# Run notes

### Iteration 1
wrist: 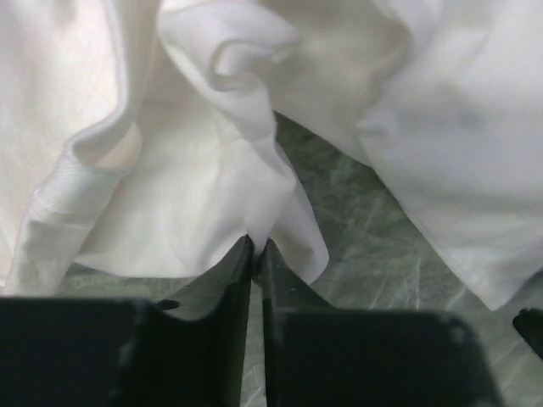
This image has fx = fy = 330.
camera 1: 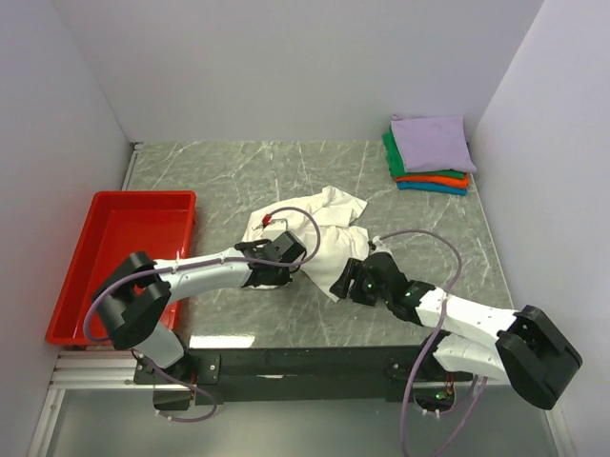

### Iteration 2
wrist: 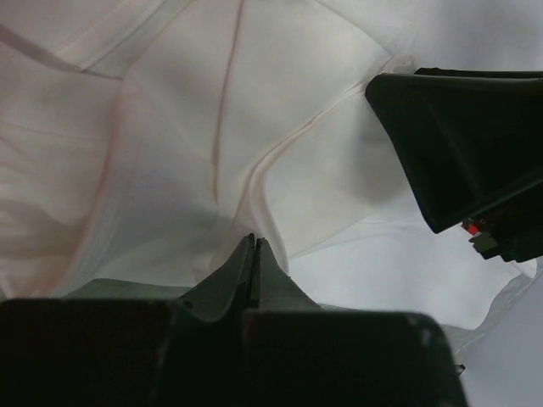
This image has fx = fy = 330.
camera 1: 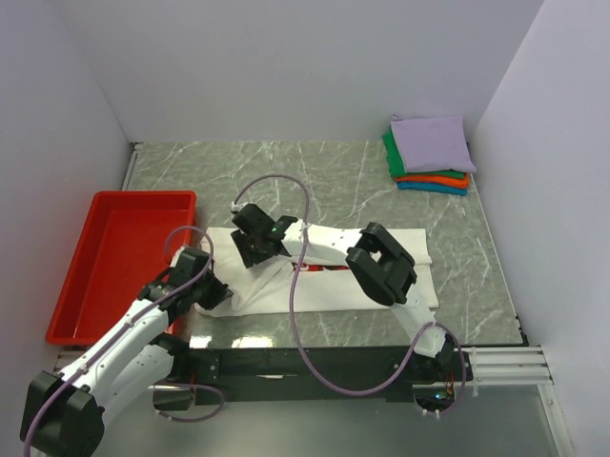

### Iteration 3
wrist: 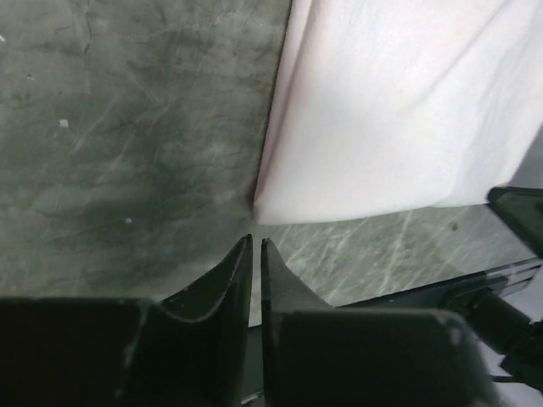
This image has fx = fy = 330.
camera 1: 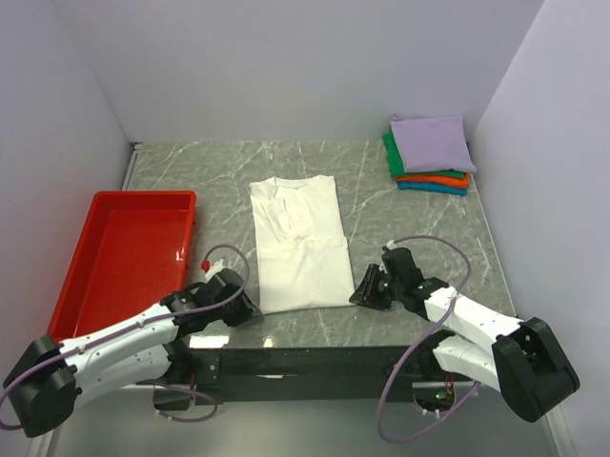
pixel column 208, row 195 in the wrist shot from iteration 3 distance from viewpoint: 5.9 inches
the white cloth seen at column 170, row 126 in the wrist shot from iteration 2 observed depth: 5.4 inches
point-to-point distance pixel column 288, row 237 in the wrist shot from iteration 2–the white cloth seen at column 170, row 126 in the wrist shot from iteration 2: 3.9 inches
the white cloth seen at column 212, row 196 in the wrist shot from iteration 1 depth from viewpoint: 6.1 inches
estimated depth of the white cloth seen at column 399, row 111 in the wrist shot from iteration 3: 6.7 inches
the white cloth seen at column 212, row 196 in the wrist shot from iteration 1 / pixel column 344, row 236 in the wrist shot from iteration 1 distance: 3.0 inches
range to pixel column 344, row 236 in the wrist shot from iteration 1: 7.2 inches
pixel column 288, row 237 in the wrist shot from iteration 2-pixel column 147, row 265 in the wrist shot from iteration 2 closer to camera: Pixel column 147, row 265 in the wrist shot from iteration 2
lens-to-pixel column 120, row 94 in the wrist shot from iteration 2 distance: 4.8 inches
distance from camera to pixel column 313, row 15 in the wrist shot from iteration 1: 5.1 inches
